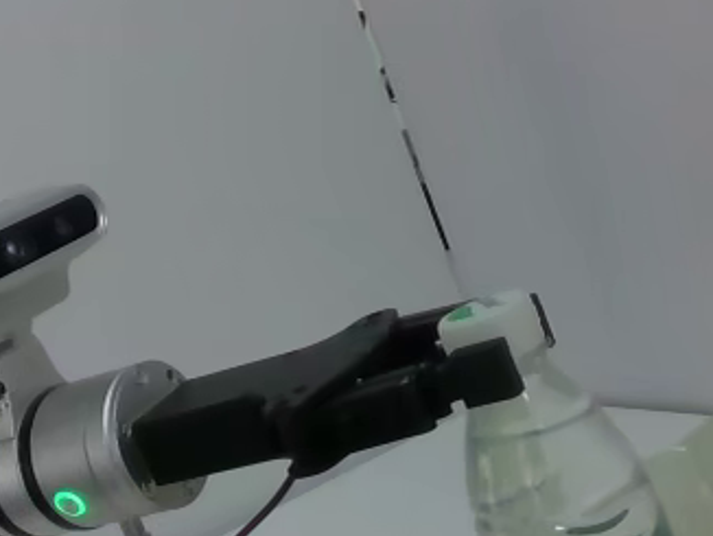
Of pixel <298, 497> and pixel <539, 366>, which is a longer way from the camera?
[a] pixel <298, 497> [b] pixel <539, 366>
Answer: a
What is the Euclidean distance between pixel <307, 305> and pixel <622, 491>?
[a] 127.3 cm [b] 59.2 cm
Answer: b
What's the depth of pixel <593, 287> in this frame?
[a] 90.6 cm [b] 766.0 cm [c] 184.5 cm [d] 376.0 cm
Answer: a
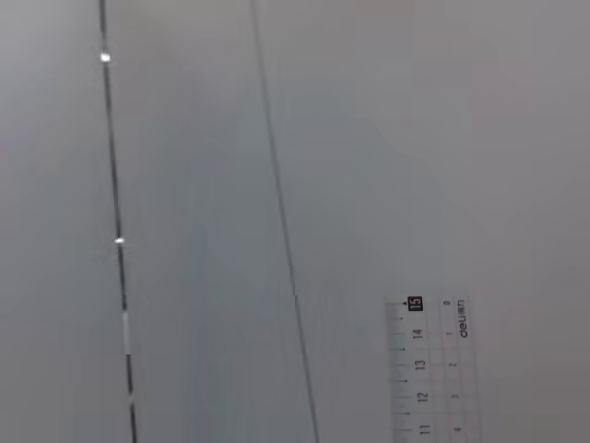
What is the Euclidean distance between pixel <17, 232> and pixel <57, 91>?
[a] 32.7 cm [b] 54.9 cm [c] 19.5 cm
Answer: c
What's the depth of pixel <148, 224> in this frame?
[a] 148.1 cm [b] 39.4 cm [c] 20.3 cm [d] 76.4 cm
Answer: d
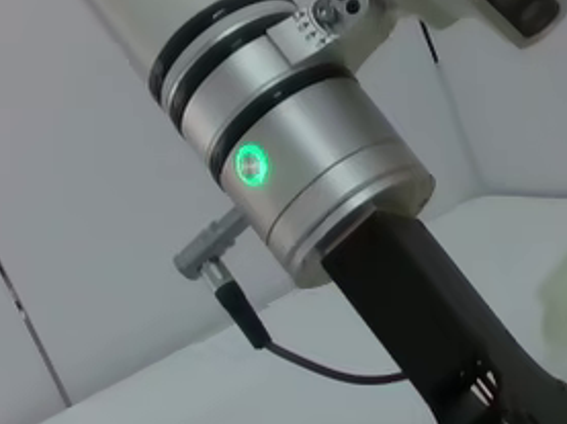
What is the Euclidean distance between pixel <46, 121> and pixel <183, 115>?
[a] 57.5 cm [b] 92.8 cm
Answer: a
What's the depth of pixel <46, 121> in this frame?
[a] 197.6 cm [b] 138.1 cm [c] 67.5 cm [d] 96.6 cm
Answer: d
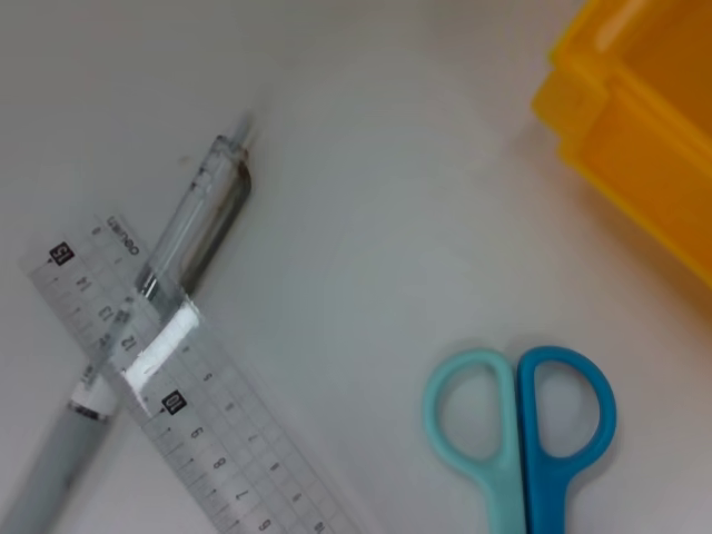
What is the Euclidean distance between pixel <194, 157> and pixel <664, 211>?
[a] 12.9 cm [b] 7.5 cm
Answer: a
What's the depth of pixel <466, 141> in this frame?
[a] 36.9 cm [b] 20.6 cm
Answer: b
